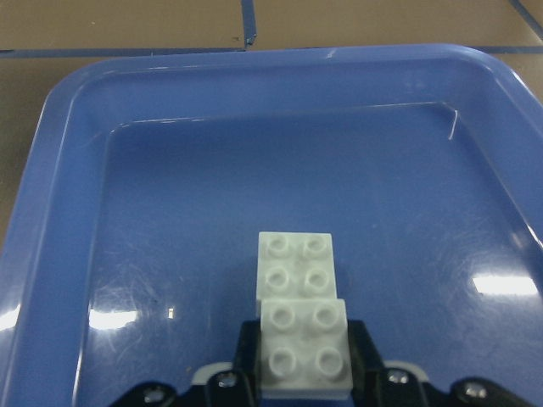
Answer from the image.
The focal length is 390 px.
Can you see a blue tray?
Yes
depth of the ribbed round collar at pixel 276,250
There isn't a ribbed round collar in this view.
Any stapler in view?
No
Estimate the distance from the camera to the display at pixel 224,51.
This photo doesn't show any display.
